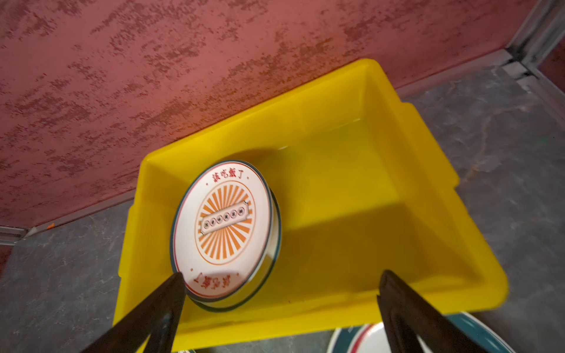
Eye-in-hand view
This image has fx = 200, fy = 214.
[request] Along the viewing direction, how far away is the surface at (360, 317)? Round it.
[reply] 15 centimeters
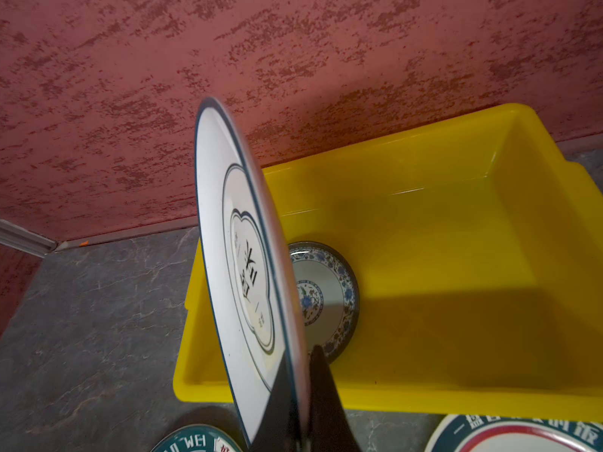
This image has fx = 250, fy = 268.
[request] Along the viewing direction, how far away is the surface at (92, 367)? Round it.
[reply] 41 centimeters
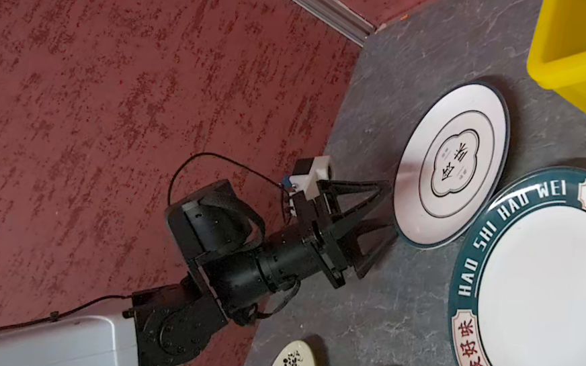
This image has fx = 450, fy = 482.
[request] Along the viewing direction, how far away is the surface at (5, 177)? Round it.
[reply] 76 centimeters
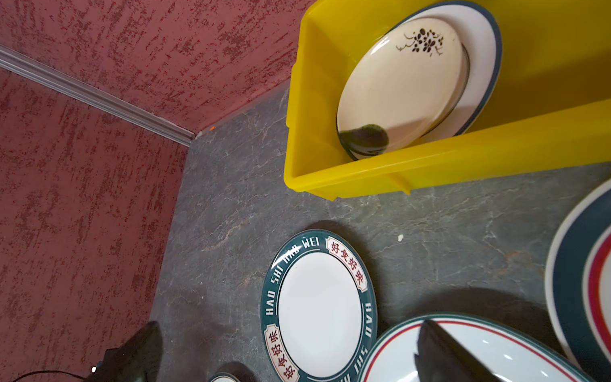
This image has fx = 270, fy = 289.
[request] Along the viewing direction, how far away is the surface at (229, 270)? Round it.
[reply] 50 centimeters
